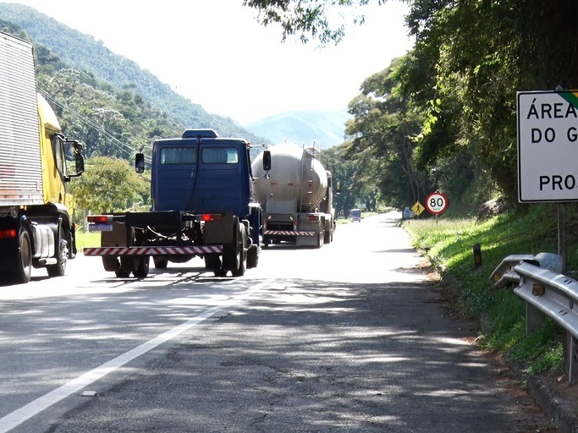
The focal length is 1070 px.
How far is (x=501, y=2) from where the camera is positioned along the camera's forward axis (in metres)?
15.8

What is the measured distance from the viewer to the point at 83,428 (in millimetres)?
6279

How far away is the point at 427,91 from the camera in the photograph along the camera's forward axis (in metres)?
27.4

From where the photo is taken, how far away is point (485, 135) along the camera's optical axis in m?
22.2

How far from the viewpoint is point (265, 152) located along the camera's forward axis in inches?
1038

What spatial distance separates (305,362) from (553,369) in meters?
2.38

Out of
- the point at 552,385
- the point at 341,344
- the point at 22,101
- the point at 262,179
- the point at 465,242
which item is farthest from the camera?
the point at 262,179

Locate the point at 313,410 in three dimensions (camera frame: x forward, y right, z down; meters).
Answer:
(6.93, 0.16, 1.26)

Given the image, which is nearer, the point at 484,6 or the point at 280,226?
the point at 484,6

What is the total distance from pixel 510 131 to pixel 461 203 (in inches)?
2030

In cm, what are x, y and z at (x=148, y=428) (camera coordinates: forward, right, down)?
(631, -82, 124)

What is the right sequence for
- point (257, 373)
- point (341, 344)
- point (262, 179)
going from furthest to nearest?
point (262, 179)
point (341, 344)
point (257, 373)

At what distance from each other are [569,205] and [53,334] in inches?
564

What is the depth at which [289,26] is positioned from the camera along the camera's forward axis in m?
19.9

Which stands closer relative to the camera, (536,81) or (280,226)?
(536,81)

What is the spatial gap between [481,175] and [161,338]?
46.0 metres

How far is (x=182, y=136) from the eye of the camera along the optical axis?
24.4 metres

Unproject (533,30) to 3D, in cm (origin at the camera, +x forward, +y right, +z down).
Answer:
(1559, 360, -274)

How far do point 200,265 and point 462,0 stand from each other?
10.7 meters

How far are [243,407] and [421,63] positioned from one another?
2139cm

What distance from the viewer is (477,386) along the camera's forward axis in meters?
7.95

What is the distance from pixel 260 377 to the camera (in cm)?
822

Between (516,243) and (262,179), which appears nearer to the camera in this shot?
(516,243)
